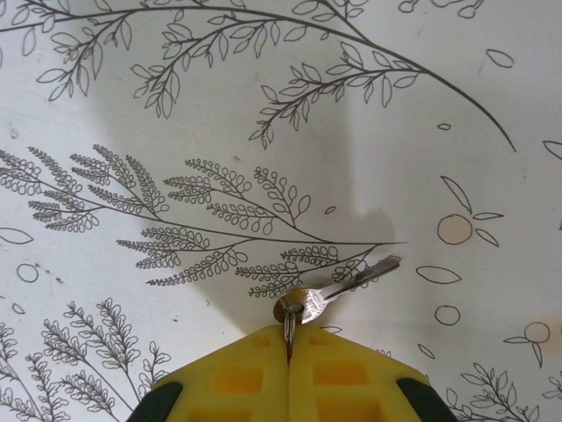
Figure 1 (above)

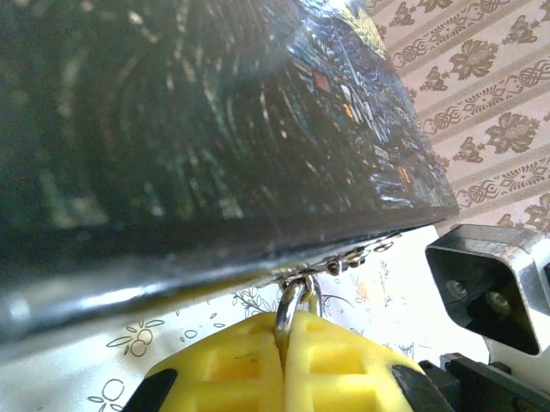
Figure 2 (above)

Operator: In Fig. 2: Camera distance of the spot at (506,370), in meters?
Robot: about 0.153 m
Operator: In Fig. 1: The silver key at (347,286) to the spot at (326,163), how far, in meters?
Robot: about 0.032 m
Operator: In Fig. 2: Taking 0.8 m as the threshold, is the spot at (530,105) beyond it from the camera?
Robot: no
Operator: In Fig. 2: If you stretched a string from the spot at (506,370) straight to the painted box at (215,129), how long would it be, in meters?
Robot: about 0.178 m
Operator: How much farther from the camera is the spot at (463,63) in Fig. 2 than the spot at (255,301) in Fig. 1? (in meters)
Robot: 0.473 m
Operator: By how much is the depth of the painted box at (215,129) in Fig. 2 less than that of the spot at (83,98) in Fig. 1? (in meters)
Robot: 0.039 m
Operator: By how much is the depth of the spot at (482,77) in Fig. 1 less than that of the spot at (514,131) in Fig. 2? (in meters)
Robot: 0.449 m
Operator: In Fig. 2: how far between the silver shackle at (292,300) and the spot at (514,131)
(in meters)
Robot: about 0.598 m
